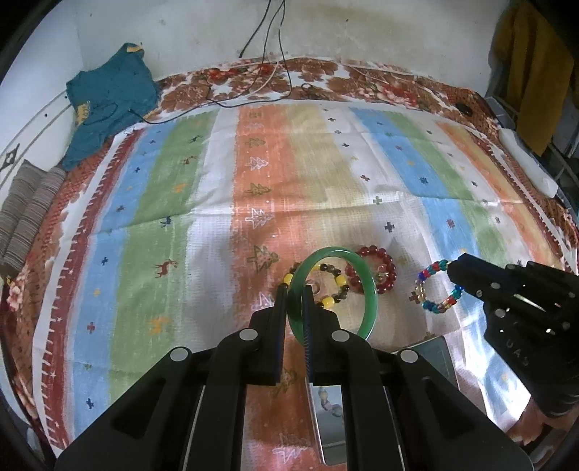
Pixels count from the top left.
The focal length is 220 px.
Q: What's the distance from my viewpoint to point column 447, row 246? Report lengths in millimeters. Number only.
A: 304
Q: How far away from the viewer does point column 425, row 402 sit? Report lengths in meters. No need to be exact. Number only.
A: 0.04
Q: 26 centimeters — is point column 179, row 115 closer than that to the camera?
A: no
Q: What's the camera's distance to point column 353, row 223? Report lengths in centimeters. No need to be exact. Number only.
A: 32
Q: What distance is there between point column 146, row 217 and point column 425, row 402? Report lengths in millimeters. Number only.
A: 401
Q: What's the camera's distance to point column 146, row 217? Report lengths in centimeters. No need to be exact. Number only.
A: 31
